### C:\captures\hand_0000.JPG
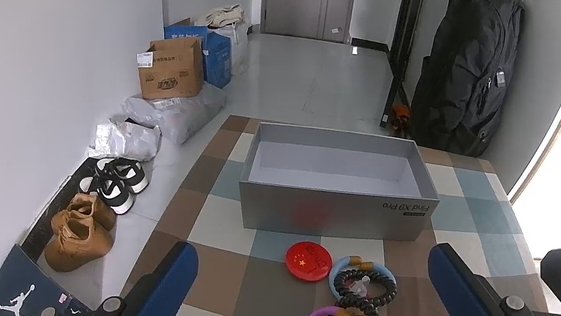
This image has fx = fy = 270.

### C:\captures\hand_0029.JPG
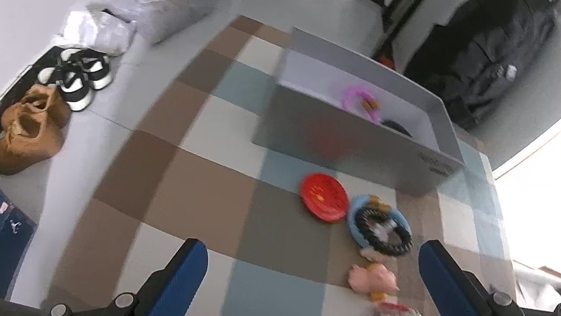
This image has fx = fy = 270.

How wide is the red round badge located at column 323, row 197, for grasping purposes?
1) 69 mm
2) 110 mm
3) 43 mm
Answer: 3) 43 mm
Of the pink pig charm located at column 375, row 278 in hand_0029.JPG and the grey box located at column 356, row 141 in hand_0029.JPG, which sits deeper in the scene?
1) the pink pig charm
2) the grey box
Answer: 2) the grey box
